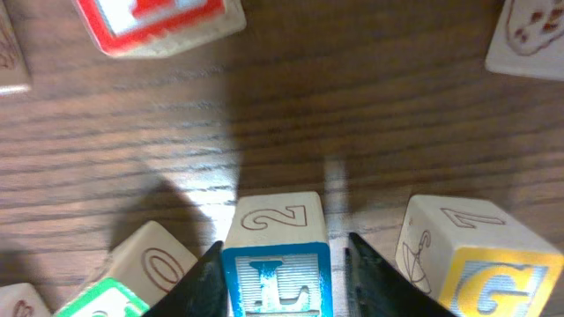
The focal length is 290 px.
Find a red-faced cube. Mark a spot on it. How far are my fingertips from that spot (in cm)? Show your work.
Where the fingertips would meet: pixel (278, 262), depth ≈ 9.5 cm
Red-faced cube: pixel (139, 27), depth ≈ 6.0 cm
Forward = object depth − fingertip depth = 6.0 − 9.5 = -3.5 cm
Right of the fingertips ≈ -3.0 cm
Down from the fingertips ≈ -6.2 cm
Distance = √(forward² + right² + down²) = √((-3.5)² + (-3.0)² + (-6.2)²) = 7.7 cm
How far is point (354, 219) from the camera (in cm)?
10.8
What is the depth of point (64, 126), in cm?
9.9
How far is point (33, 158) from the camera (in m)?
0.10
